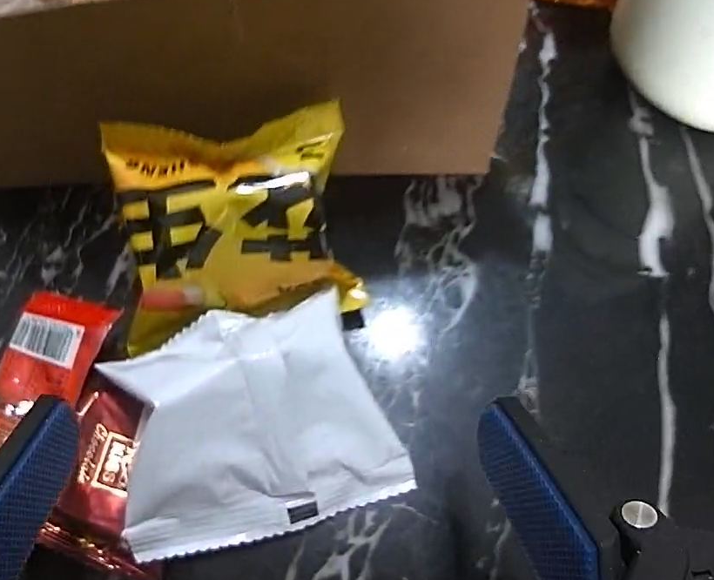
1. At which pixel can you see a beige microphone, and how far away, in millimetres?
No beige microphone in view
2. Does this frame include the white pouch? Return a boolean.
True
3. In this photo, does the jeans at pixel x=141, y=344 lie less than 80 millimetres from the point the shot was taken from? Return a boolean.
Not found
4. Locate a cardboard box and estimate the distance from the camera (millimetres).
x=204, y=65, 145 millimetres
5. Camera-to-point at x=402, y=507 range (millimetres)? Digits only.
140
